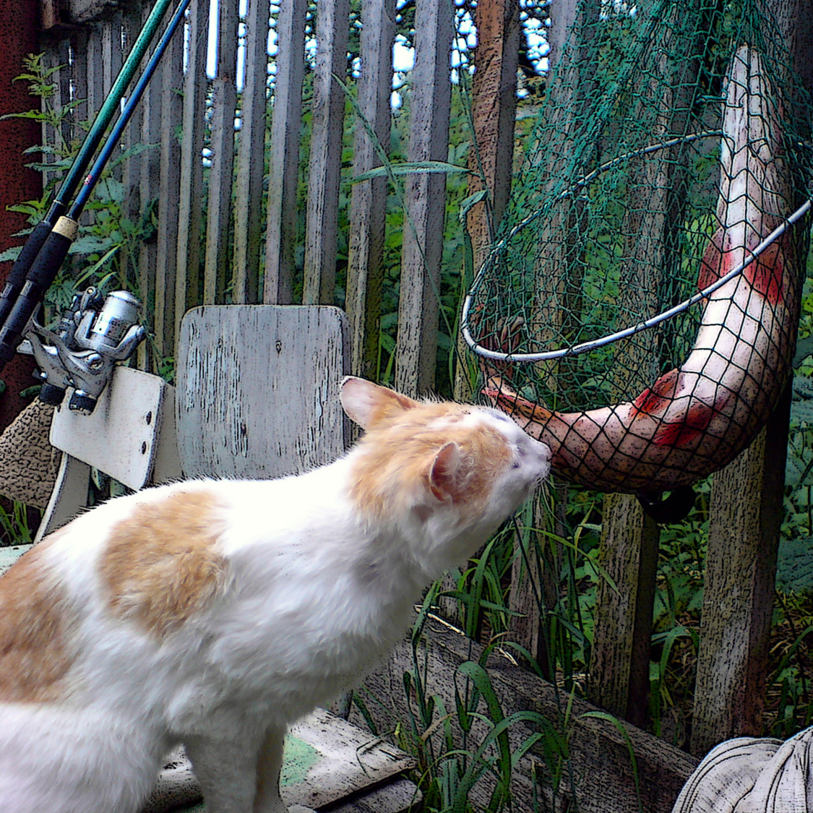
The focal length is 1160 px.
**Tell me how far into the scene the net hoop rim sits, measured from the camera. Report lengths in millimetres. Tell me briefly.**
1061 mm or so.

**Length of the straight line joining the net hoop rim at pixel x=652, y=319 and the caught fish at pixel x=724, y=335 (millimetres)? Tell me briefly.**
It comes to 73 mm.

